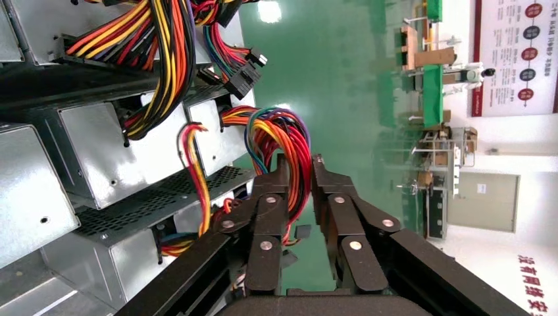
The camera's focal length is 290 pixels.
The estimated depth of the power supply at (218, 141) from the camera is 23.6 cm.
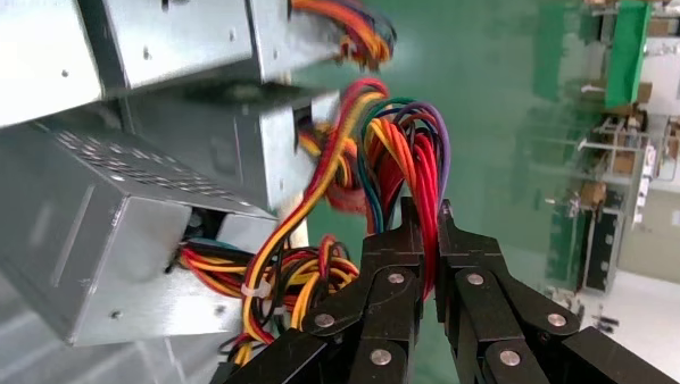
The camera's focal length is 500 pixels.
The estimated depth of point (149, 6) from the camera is 23.4 cm.
